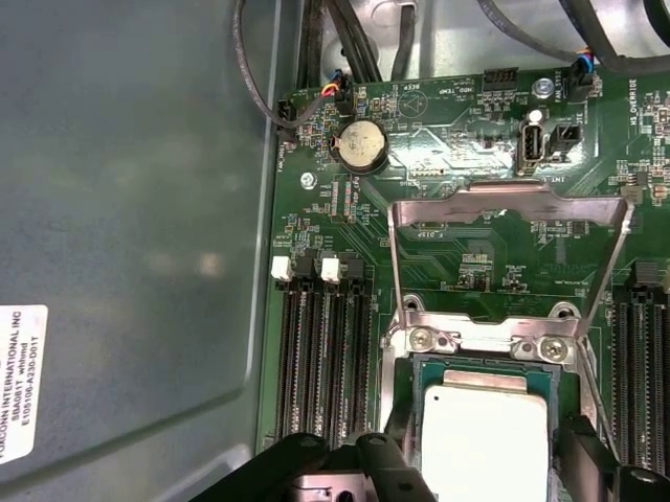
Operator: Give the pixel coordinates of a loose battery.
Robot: No loose battery in this image.
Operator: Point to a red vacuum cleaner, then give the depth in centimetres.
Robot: Not found.
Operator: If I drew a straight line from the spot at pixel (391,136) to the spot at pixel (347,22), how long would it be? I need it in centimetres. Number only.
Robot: 6.2
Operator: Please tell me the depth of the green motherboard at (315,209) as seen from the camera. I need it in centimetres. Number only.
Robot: 17.5
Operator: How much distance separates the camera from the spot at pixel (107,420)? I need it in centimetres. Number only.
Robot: 10.1
